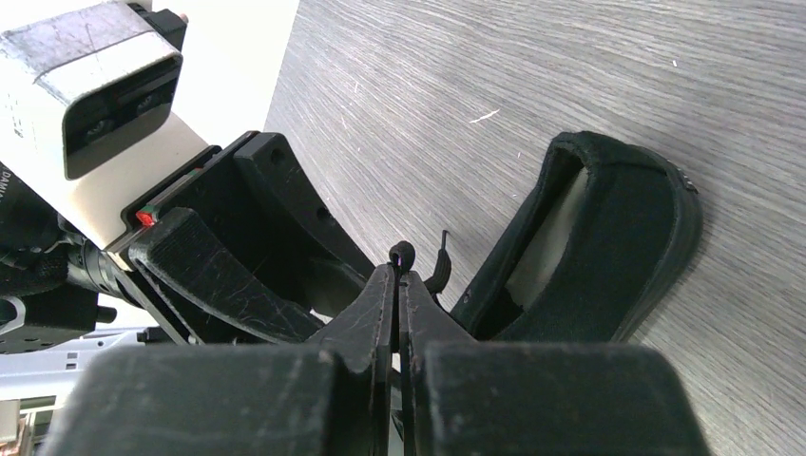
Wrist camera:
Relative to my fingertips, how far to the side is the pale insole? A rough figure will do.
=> Looks like 0.06 metres to the right.
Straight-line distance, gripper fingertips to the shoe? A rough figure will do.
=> I'd put it at 0.07 metres.
